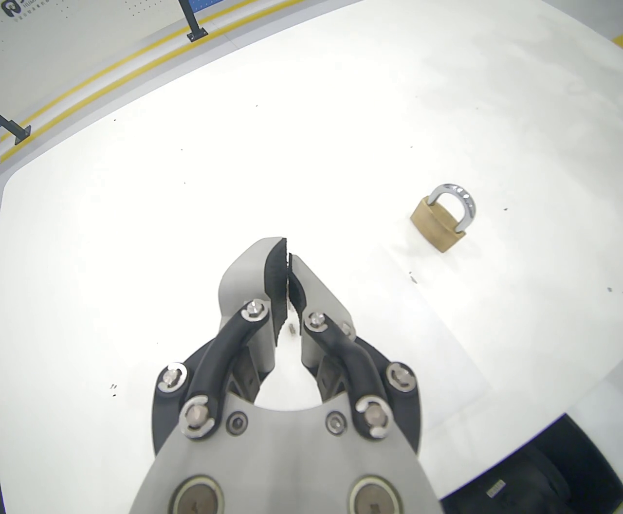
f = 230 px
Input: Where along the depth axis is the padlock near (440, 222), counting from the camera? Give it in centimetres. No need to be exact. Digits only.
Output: 19
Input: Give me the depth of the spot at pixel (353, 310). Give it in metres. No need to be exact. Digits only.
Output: 0.20
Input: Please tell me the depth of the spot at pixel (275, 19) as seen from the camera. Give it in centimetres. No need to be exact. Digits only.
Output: 150
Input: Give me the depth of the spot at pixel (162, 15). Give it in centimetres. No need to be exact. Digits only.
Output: 141
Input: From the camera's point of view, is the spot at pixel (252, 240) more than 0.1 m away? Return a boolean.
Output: true
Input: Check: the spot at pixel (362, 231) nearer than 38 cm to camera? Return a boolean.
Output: true
